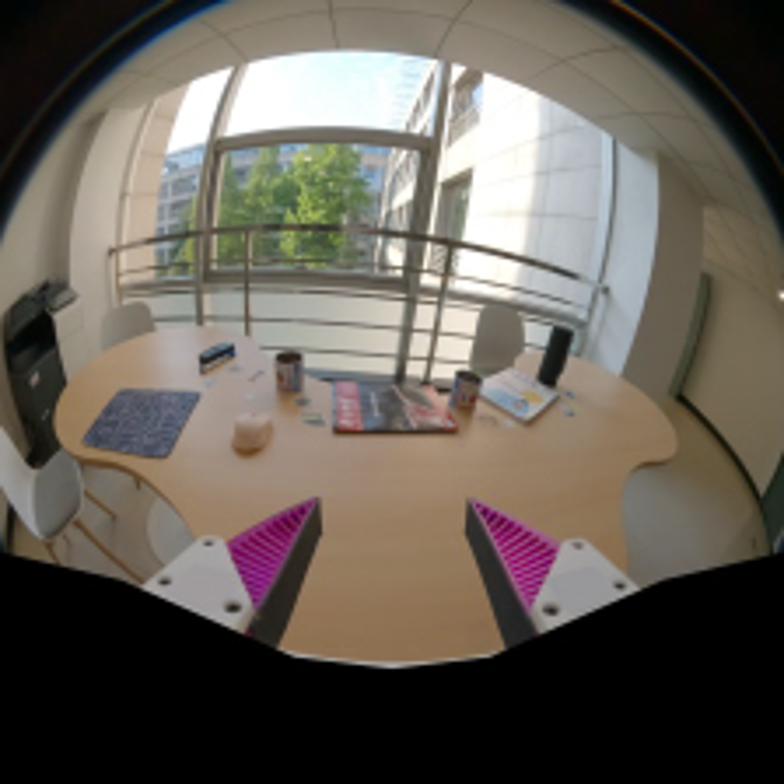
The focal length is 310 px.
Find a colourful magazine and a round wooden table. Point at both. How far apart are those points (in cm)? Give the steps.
Colourful magazine: pixel (393, 407), depth ≈ 72.5 cm
Round wooden table: pixel (386, 491), depth ≈ 50.2 cm
Offset across the image ≈ 13.2 cm
Depth offset = 72.5 − 50.2 = 22.3 cm
Straight-line distance = √(offset across the image² + depth offset²) = √(13.2² + 22.3²) = 25.9 cm
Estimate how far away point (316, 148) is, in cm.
146.8
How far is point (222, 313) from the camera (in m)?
1.957
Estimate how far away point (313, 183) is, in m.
1.596
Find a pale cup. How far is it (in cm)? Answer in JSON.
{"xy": [253, 432], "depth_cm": 53.7}
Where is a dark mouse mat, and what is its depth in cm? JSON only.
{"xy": [141, 421], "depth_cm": 52.0}
